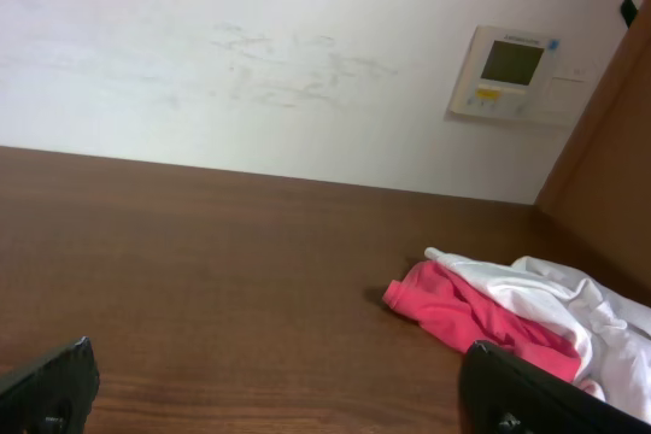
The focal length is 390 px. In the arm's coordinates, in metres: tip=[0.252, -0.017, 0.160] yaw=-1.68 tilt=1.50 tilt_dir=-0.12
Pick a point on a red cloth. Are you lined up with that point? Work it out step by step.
Red cloth: at (433, 297)
Where the gripper would land, going straight down: below the picture
Offset right in the picture: about 0.170 m
Offset up in the picture: about 0.226 m
Picture right, in the arm's axes = (cos(yaw), sin(yaw)) = (cos(-1.68), sin(-1.68)) = (-0.109, -0.994)
Picture up, in the arm's axes = (-sin(yaw), cos(yaw)) = (0.994, -0.109)
Move = offset right * picture right + offset up * picture up = 0.170 * (-0.109, -0.994) + 0.226 * (0.994, -0.109) = (0.206, -0.194) m
New position = tip + move = (0.252, -0.017) + (0.206, -0.194) = (0.458, -0.211) m
Distance to move = sqrt(0.206^2 + (-0.194)^2) = 0.283 m
Lined up (within 0.02 m)? 0.283 >= 0.02, so no
